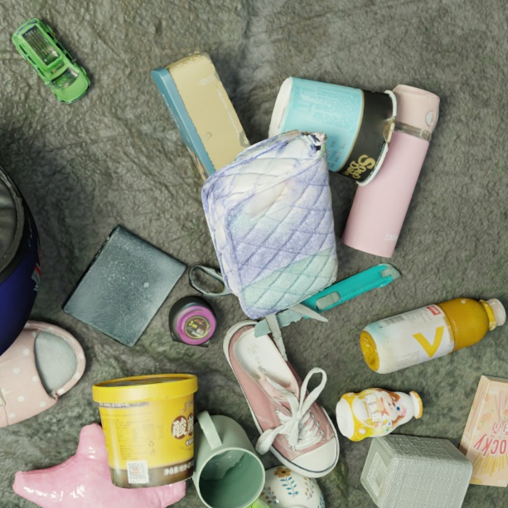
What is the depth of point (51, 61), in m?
0.771
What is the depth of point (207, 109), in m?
0.794
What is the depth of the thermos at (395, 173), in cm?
91.6
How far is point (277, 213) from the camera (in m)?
0.770
